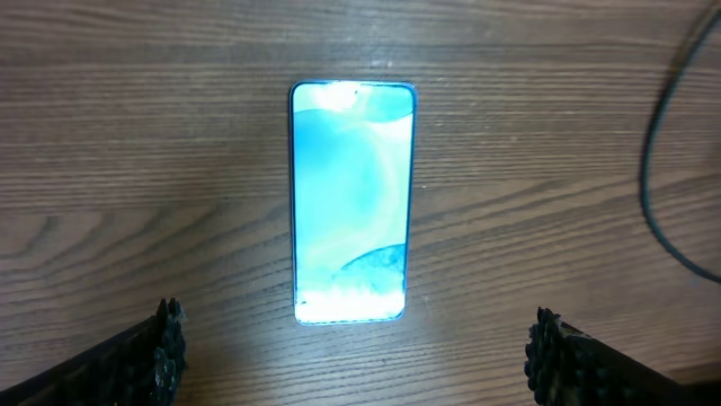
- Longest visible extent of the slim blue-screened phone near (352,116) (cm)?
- ~15.7 cm.
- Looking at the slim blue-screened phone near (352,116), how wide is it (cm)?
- ~7.5 cm.
